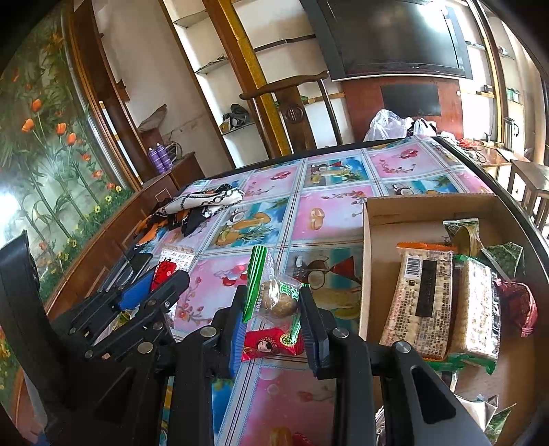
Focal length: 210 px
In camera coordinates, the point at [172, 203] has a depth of 44.8 cm.
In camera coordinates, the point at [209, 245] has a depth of 35.2 cm.
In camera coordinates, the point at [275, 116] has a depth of 129.7 cm.
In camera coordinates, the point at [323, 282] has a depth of 21.8 cm.
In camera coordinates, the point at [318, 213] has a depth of 31.4 cm.
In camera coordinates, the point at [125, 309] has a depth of 13.5 cm.
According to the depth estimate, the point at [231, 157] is 142.3 cm from the camera.
